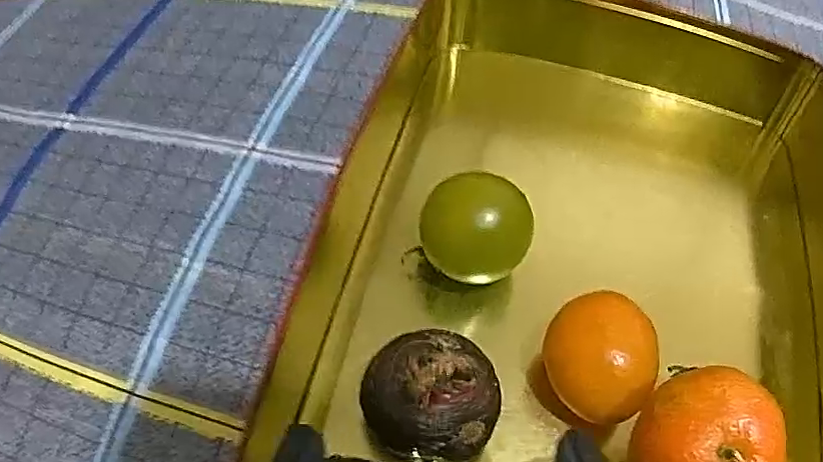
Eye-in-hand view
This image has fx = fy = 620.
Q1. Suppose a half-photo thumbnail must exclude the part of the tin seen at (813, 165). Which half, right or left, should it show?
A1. left

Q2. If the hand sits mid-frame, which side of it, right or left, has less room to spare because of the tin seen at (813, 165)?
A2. right

